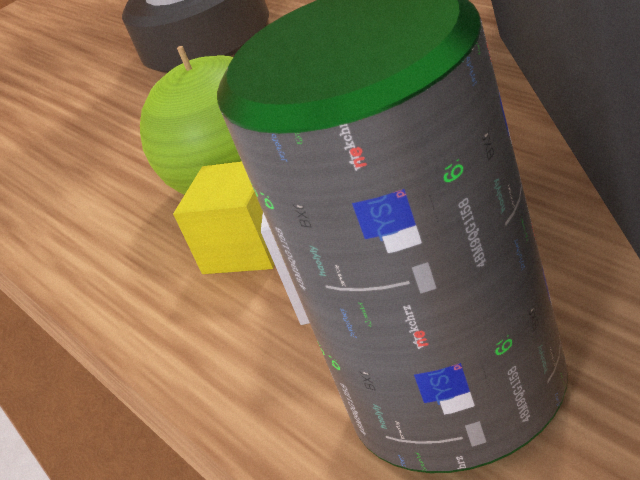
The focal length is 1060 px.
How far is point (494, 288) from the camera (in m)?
0.263
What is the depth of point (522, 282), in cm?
27.1
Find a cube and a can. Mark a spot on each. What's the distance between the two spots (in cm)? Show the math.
Cube: pixel (223, 221), depth ≈ 39.5 cm
Can: pixel (402, 224), depth ≈ 24.4 cm
Difference across the image ≈ 5.5 cm
Depth difference = 39.5 - 24.4 = 15.1 cm
Straight-line distance = sqrt(difference across the image^2 + depth difference^2) = sqrt(5.5^2 + 15.1^2) = 16.1 cm
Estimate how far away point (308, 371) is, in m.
0.351
